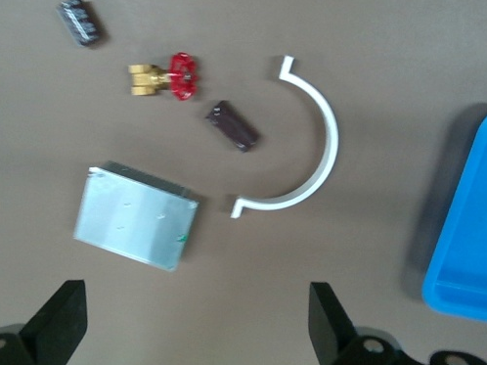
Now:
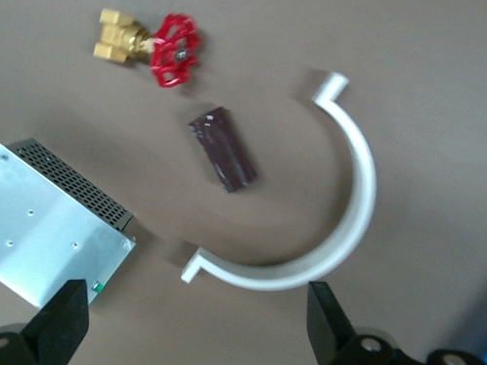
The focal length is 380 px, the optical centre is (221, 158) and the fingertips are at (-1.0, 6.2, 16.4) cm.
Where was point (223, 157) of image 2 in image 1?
[233, 131]
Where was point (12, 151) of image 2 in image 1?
[104, 170]
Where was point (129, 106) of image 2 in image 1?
[164, 119]
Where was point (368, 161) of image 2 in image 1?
[325, 105]
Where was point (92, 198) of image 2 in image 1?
[161, 184]
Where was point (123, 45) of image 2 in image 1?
[149, 83]
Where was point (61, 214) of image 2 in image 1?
[146, 200]
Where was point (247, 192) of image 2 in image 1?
[257, 148]
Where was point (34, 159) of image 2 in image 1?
[118, 171]
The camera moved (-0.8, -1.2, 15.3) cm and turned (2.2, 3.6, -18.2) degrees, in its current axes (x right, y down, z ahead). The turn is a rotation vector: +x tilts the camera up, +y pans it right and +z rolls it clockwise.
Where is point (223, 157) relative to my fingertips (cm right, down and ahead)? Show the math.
Match in image 1: (233, 131)
Lens distortion: small
With the camera's turn undone = (233, 131) rotated by (-2.2, -3.6, 18.2) degrees = (215, 147)
Shift in y = 147 - 157 = -10 px
Pixels from centre = 147 - 158 = -11 px
Depth = (focal length · move down - pixels from centre · move ahead) / shift = (380 · (-1.2) - (-11) · 15.3) / (-10) = (-456 - (-168.3)) / (-10) = -287.7 / (-10) = 28.8 cm
Right of the camera = (x - centre x) · depth / focal length = (223 - 221) · 28.8 / 380 = 0.2 cm
Down from the camera = (y - centre y) · depth / focal length = (157 - 158) · 28.8 / 380 = -0.1 cm
From the fingertips = (right, down, depth) - fingertips = (0.2, -0.1, 28.8) - (-1.0, 6.2, 16.4) = (1.2, -6.3, 12.4) cm
Is that point where the fingertips would close? no
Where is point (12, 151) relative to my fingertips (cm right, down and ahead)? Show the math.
Match in image 1: (104, 170)
Lens distortion: small
With the camera's turn undone = (104, 170) rotated by (-2.2, -3.6, 18.2) degrees = (78, 143)
Shift in x = 78 - 12 = 66 px
Pixels from centre = 78 - 221 = -143 px
Depth = (focal length · move right - pixels from centre · move ahead) / shift = (380 · (-0.8) - (-143) · 15.3) / 66 = (-304 - (-2187.9)) / 66 = 1883.9 / 66 = 28.5 cm
Right of the camera ≈ -15.8 cm
Down from the camera ≈ -0.6 cm
From the fingertips = (right, down, depth) - fingertips = (-15.8, -0.6, 28.5) - (-1.0, 6.2, 16.4) = (-14.8, -6.8, 12.1) cm
Is that point where the fingertips would close? no
